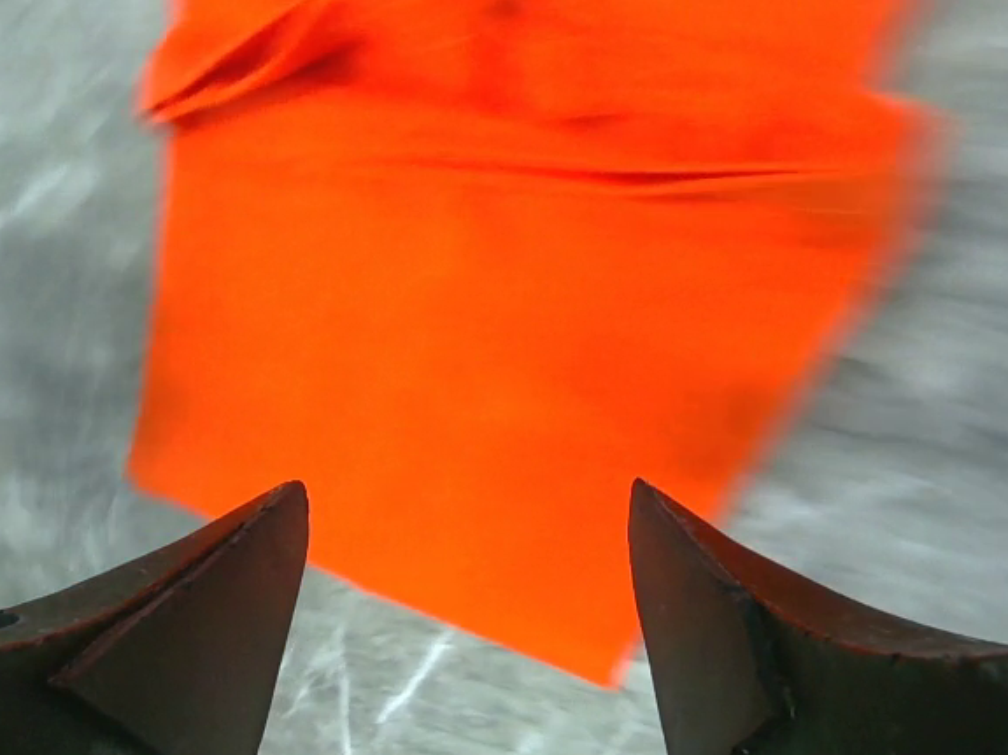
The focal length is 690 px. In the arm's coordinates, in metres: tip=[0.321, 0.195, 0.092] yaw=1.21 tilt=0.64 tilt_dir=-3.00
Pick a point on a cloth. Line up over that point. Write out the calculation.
Cloth: pixel (507, 258)
Going straight down, the gripper lands at: (545, 412)
Gap right in the image: about -0.012 m
Gap up in the image: about 0.044 m
Image right, in the arm's axes = (cos(yaw), sin(yaw)) = (cos(1.21), sin(1.21)) = (0.353, 0.936)
Image up, in the arm's axes = (-sin(yaw), cos(yaw)) = (-0.936, 0.353)
Move = gap right * image right + gap up * image up = -0.012 * (0.353, 0.936) + 0.044 * (-0.936, 0.353) = (-0.045, 0.004) m
New position = tip + move = (0.321, 0.195) + (-0.045, 0.004) = (0.276, 0.199) m
Length of the move = sqrt((-0.045)^2 + 0.004^2) = 0.045 m
Lined up before the move (within 0.02 m)? 0.045 >= 0.02, so no
